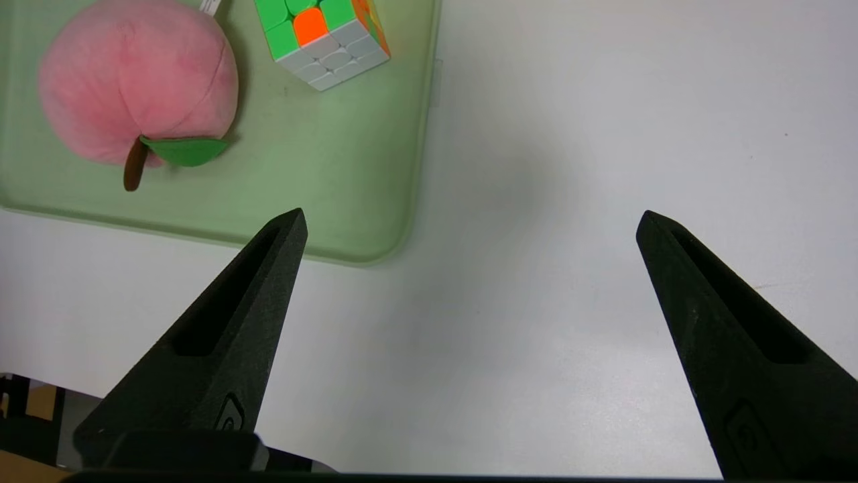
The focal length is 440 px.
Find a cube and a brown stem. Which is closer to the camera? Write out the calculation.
Cube: pixel (326, 39), depth: about 24.3 cm
Brown stem: pixel (135, 162), depth: about 27.5 cm
Compare the depths: 24.3 < 27.5
Answer: cube
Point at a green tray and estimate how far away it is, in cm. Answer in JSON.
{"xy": [323, 155], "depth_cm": 30.3}
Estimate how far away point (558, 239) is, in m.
0.27
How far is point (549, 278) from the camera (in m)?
0.27
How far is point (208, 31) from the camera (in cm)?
27.2
